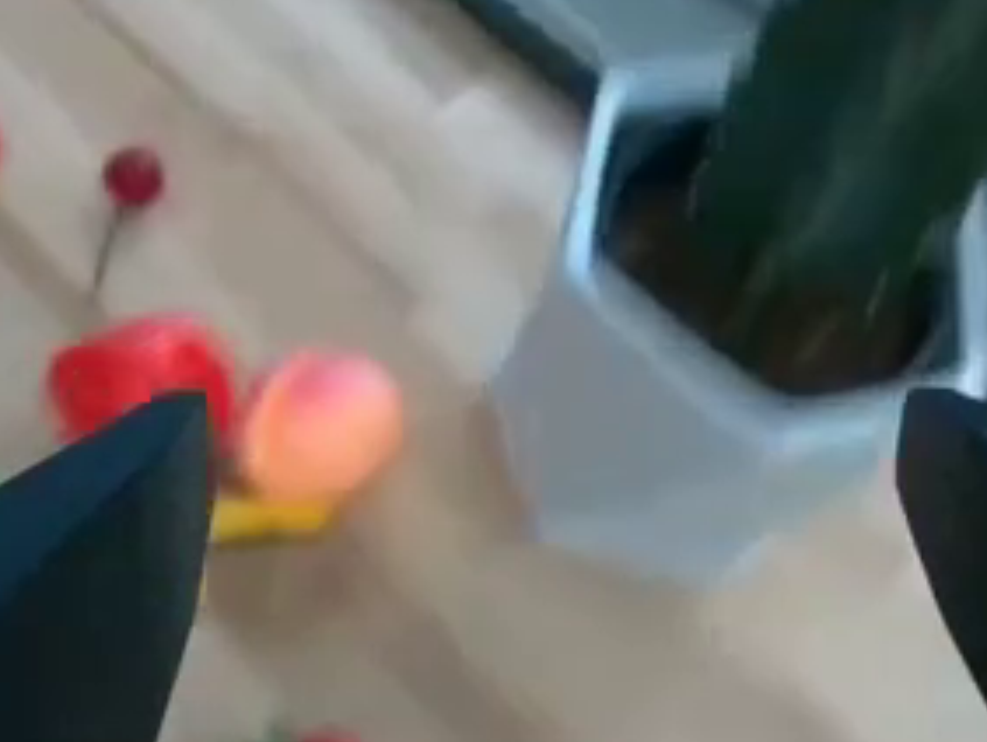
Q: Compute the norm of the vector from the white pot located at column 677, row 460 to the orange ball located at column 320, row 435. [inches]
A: approximately 4.9 in
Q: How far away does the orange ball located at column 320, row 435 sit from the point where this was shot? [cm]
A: approximately 38.9 cm
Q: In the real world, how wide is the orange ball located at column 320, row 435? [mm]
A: approximately 57 mm
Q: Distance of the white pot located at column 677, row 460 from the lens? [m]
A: approximately 0.333 m
